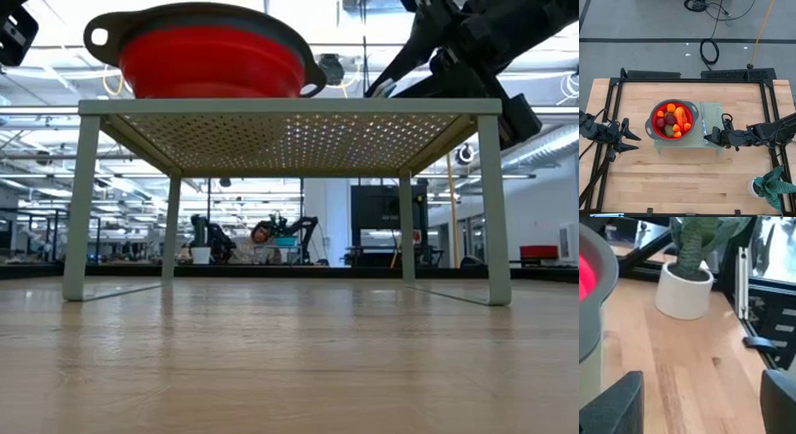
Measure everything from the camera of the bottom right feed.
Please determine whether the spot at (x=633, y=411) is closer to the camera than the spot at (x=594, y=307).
Yes

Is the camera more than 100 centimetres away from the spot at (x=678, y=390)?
No

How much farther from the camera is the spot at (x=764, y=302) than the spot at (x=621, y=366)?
35.1 centimetres

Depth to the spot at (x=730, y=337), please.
66.4 centimetres

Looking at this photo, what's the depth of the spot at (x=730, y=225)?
62.5 centimetres

